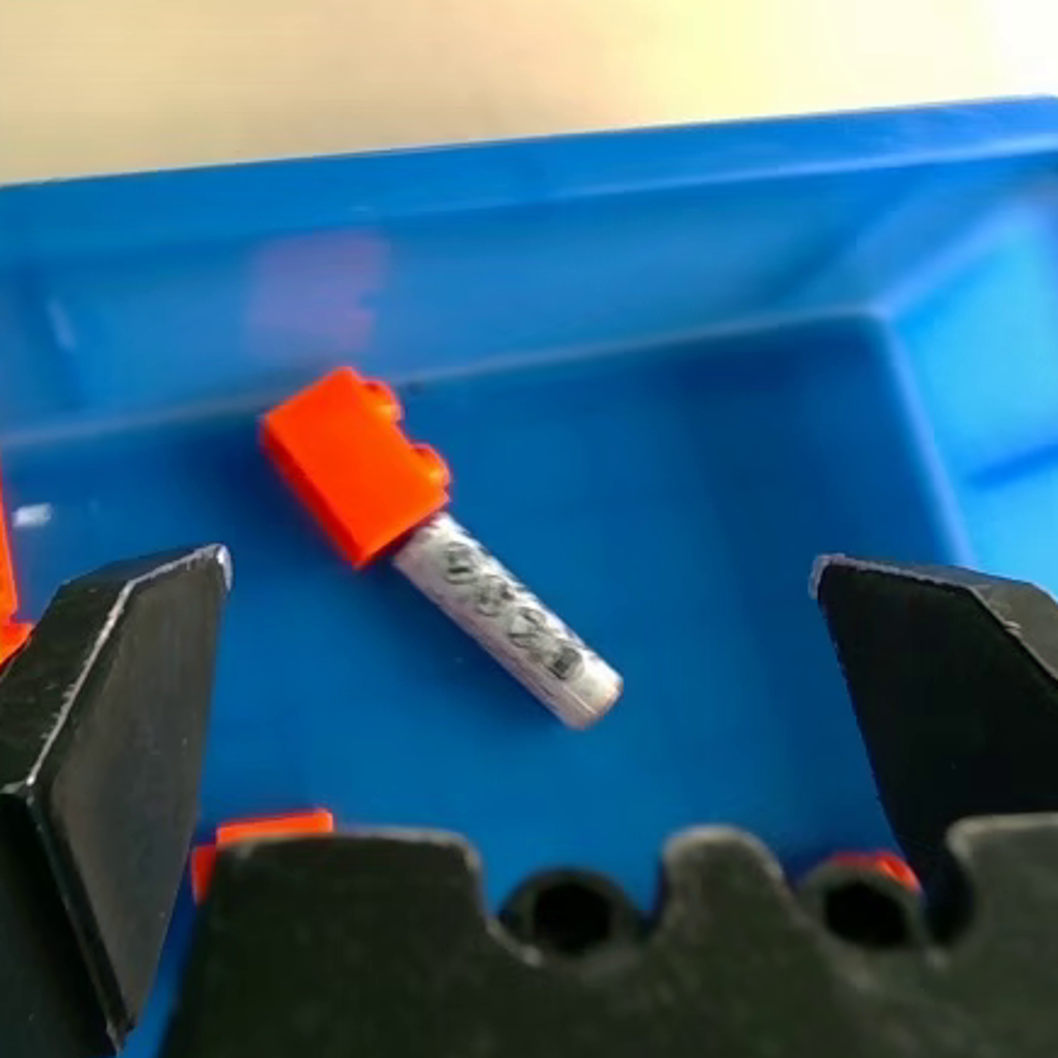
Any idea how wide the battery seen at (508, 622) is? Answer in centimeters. Around 1.3 cm, I'd say.
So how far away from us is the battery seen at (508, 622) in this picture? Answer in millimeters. About 168 mm from the camera.
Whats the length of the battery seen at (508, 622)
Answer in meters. 0.046 m end to end.
